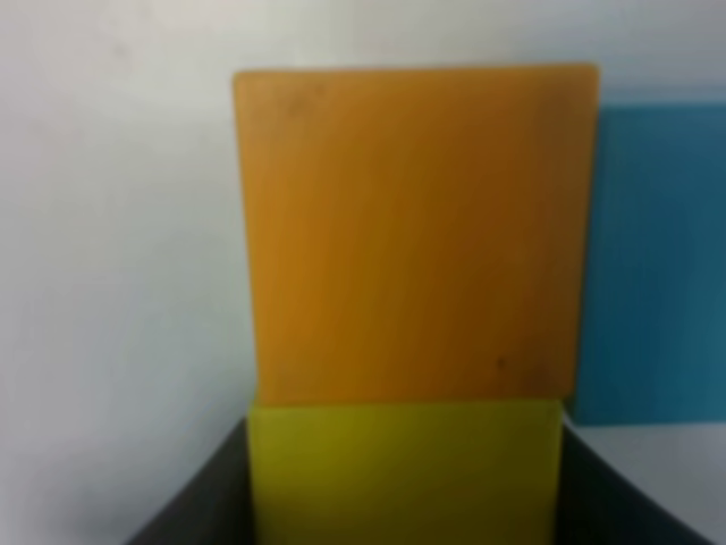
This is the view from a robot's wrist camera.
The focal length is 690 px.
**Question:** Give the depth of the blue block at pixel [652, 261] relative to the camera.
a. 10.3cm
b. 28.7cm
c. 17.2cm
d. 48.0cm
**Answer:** a

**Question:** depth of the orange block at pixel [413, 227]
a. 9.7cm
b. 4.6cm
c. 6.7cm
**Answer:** a

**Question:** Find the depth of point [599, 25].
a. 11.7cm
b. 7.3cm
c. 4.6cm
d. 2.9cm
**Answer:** a

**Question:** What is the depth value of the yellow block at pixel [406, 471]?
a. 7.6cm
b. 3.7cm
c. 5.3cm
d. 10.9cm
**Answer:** d

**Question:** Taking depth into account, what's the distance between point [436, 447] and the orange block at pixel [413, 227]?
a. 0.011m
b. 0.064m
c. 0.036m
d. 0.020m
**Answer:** c

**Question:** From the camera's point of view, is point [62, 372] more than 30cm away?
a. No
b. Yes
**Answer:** a

